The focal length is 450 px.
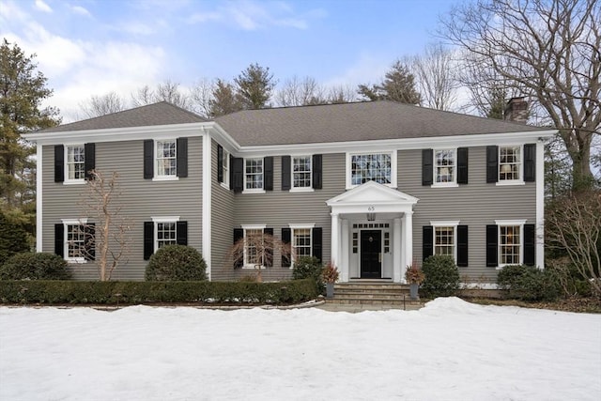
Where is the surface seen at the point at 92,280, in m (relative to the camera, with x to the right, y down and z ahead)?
(-6.74, 2.58, 14.60)

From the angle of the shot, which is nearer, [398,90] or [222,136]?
[222,136]

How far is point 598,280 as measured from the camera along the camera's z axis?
13.0 meters

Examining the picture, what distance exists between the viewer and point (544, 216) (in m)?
15.2

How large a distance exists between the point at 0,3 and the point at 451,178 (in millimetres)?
17157

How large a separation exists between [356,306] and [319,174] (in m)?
5.24

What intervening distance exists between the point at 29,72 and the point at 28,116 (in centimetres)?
252

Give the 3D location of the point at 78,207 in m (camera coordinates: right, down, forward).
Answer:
(-7.49, 0.22, 15.21)

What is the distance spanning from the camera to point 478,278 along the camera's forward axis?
14742mm

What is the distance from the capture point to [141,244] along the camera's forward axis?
48.5 feet

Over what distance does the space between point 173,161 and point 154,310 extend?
5.24 m

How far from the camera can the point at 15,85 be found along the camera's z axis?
78.4 feet

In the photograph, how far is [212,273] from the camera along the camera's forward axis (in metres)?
14.4

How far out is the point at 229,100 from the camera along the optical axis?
33.5 metres

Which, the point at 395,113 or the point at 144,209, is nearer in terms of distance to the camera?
the point at 144,209

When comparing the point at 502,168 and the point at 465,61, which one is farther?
the point at 465,61

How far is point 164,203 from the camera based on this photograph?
577 inches

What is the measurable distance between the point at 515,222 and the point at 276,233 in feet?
26.5

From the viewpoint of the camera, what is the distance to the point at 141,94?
120ft

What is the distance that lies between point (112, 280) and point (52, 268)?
6.57 feet

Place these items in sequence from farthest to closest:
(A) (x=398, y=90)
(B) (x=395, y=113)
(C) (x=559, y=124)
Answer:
(A) (x=398, y=90) > (C) (x=559, y=124) > (B) (x=395, y=113)

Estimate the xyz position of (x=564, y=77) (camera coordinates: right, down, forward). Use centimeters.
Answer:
(1271, -591, 2167)

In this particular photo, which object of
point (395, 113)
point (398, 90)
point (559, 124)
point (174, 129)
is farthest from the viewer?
point (398, 90)
